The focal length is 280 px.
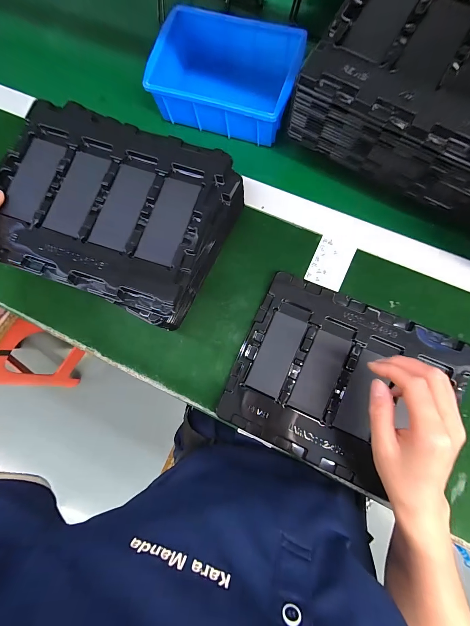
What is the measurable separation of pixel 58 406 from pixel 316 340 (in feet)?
3.166

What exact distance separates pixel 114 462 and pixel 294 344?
3.175 feet

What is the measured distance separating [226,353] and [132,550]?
0.776ft

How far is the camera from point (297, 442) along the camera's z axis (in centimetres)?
35.3

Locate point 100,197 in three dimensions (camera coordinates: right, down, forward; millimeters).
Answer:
(-168, -145, 352)

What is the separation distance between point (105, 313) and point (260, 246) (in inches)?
9.83

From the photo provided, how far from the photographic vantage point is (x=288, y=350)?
37.4 centimetres

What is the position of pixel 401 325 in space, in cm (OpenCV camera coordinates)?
(22.1, 1.7, 36.4)

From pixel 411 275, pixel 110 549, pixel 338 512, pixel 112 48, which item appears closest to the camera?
pixel 110 549

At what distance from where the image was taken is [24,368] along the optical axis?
1.097 meters

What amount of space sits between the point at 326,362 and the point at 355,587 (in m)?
0.219

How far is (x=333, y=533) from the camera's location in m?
0.235

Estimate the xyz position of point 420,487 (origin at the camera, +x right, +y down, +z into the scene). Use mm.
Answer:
(157, 147, 228)

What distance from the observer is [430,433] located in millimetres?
219

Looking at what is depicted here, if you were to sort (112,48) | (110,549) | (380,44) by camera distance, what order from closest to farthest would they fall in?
(110,549), (380,44), (112,48)

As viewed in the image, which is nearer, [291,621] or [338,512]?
[291,621]

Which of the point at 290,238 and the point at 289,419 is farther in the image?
the point at 290,238

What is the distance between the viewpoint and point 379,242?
1.277 feet

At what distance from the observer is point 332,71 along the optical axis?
293mm

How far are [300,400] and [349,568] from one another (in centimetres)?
17.5

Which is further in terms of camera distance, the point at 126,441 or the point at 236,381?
the point at 126,441

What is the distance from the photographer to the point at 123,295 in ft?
1.059

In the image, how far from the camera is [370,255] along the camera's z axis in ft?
1.274
